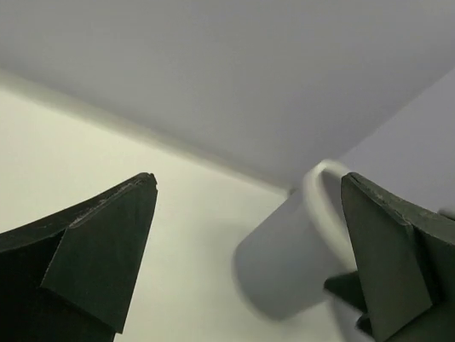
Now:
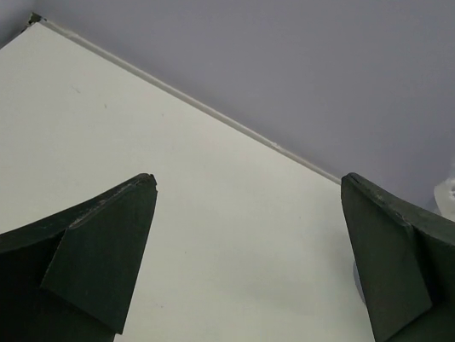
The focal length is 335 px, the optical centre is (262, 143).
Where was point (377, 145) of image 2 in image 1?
[261, 124]
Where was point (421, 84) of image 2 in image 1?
[297, 62]
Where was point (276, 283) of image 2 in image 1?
[138, 300]
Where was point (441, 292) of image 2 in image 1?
on the gripper
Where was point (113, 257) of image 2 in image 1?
on the gripper
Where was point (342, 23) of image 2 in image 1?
out of view
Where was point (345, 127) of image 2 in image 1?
[224, 108]
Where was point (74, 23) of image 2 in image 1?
out of view
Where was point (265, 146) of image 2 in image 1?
[134, 135]
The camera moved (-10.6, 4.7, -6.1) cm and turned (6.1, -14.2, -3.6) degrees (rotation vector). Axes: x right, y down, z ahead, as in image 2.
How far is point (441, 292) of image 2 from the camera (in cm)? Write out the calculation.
Same point in image 1: it moves with the camera, so can't triangulate
Depth by eye ≈ 6.8 cm
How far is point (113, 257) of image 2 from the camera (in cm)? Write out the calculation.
Same point in image 1: it moves with the camera, so can't triangulate
Depth by eye ≈ 10.9 cm
